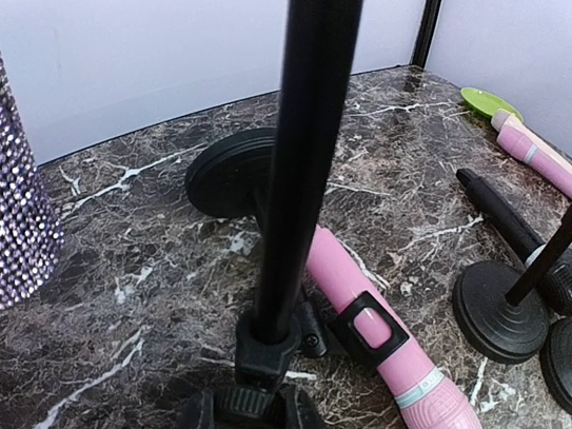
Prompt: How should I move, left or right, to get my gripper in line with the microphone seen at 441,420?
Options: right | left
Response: right

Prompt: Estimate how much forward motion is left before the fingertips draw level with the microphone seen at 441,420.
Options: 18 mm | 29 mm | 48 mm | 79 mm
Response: 48 mm

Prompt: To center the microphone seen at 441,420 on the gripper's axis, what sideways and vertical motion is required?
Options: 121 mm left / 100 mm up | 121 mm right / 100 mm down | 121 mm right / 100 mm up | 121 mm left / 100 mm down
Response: 121 mm right / 100 mm down

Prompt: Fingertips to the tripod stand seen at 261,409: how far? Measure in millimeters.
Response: 10 mm

